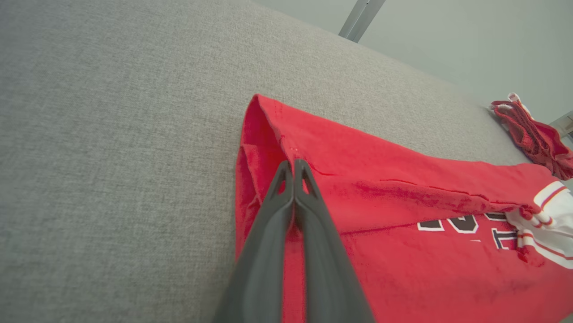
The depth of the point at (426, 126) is 26.0cm.
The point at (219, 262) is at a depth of 10.9cm.
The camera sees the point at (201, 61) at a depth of 17.9cm.
